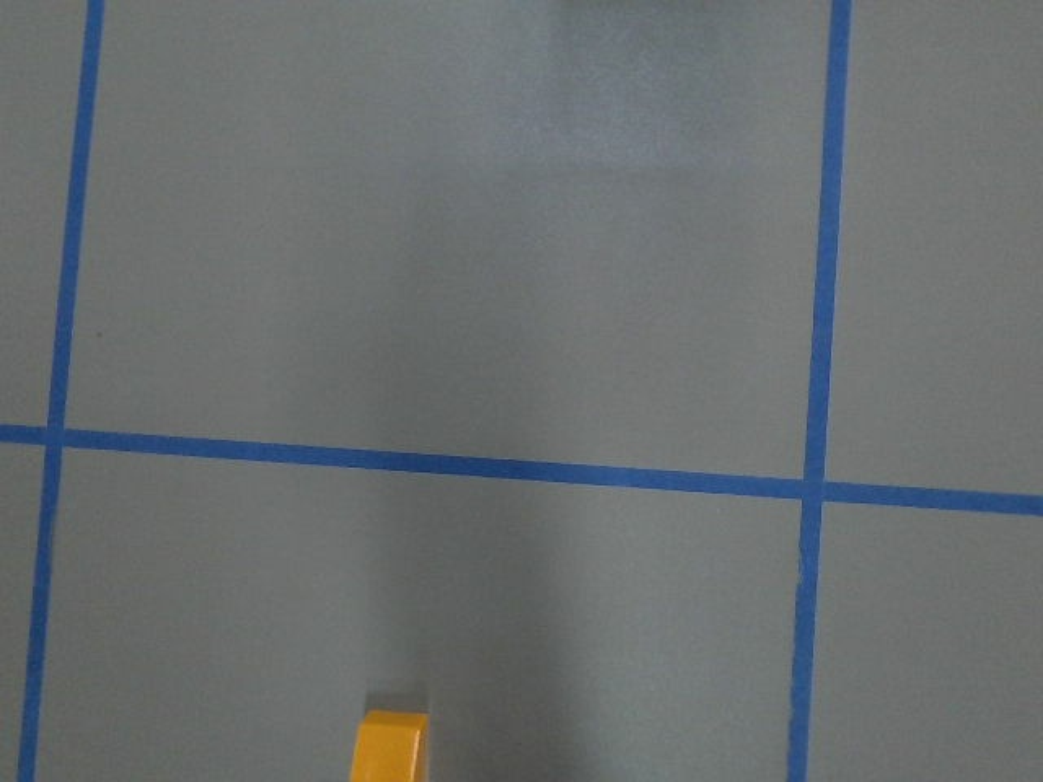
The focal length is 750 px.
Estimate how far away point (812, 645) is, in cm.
37.3
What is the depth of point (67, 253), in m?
0.410
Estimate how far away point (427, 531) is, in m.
0.390
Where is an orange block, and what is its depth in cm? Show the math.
Pixel: (393, 737)
Edge pixels: (355, 745), (424, 749)
Size in pixels = √((424 − 355)² + (749 − 745)²) = 69 px
Real size ≈ 3.3 cm
Depth = focal length × real size / size in pixels = 750 × 3.3 / 69 = 35.9 cm
